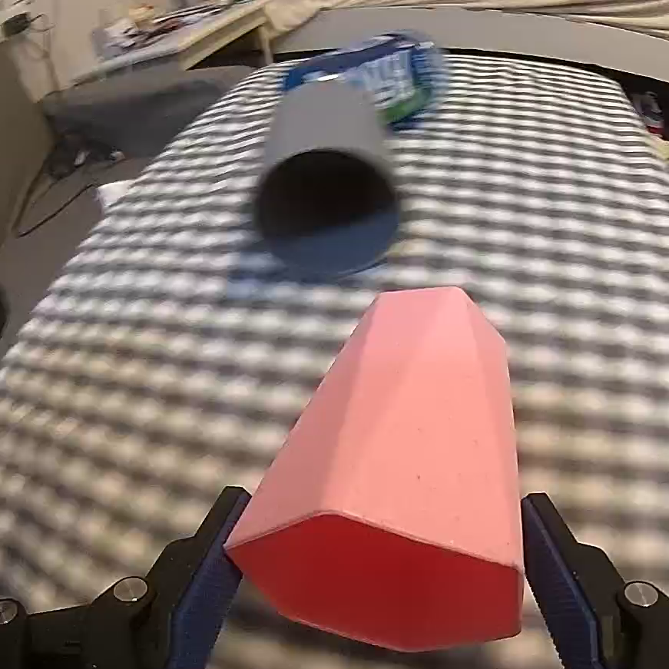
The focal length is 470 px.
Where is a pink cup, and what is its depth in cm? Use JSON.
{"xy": [409, 463], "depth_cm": 8.8}
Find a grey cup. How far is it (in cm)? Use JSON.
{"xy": [329, 180], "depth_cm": 24.7}
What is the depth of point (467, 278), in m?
0.218
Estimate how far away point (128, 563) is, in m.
0.148
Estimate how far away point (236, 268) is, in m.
0.236
